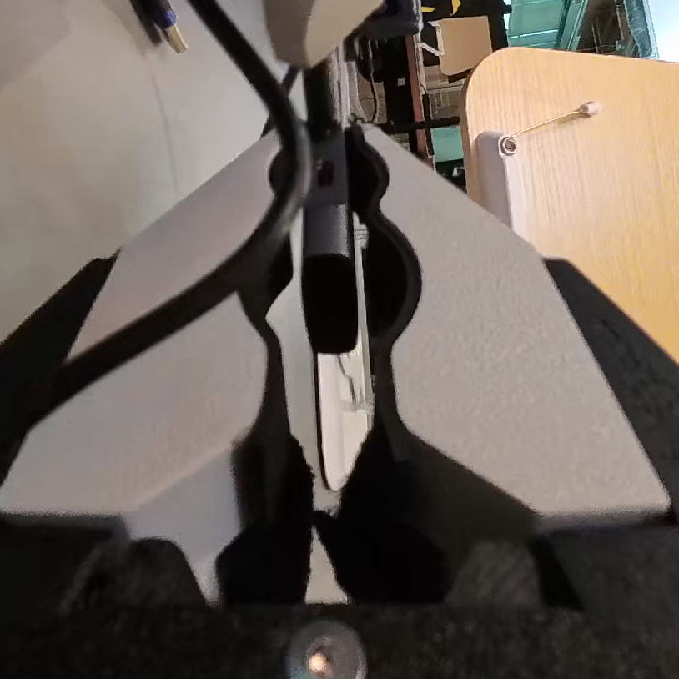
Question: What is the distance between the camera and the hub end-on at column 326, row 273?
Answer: Roughly 102 millimetres.

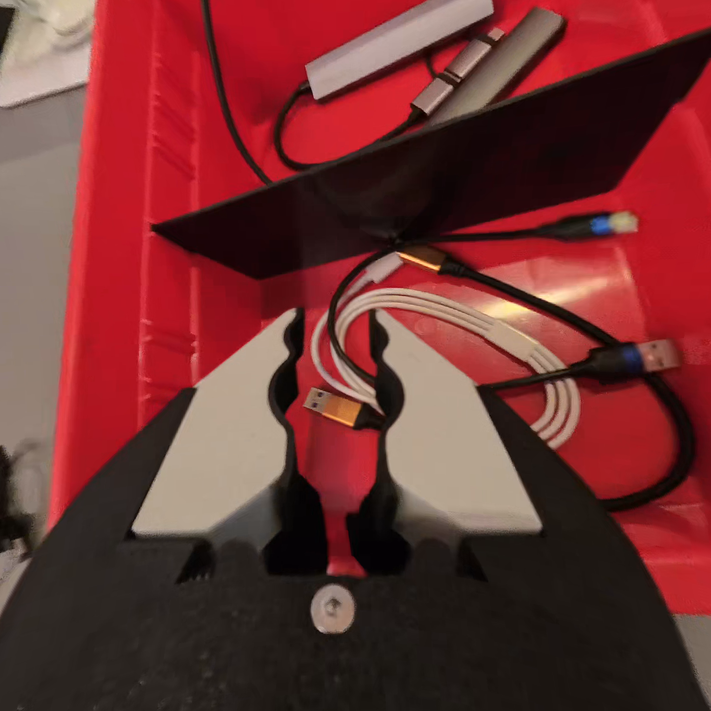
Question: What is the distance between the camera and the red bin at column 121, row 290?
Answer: Roughly 139 millimetres.

